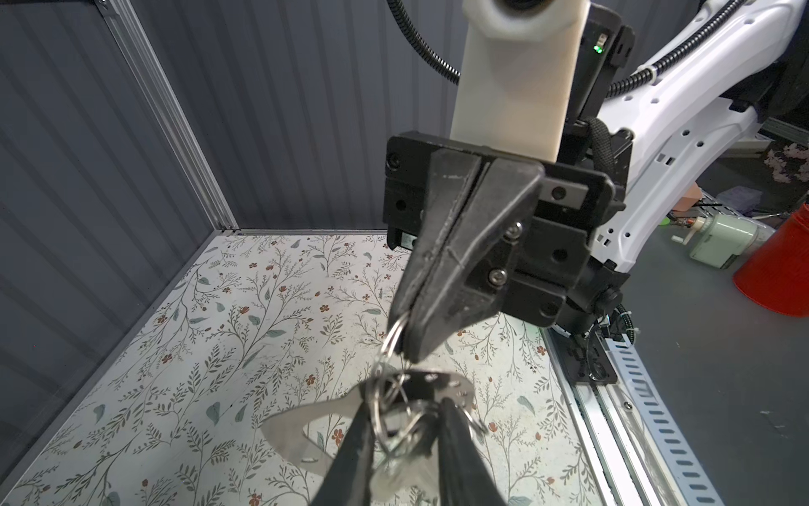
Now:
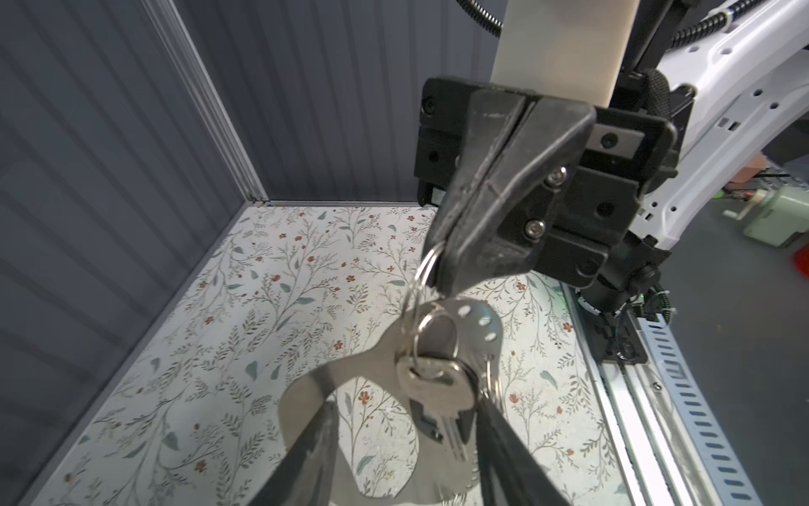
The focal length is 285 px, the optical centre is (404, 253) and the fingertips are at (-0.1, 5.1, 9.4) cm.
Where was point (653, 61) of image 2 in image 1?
[594, 110]
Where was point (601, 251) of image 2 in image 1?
[559, 293]
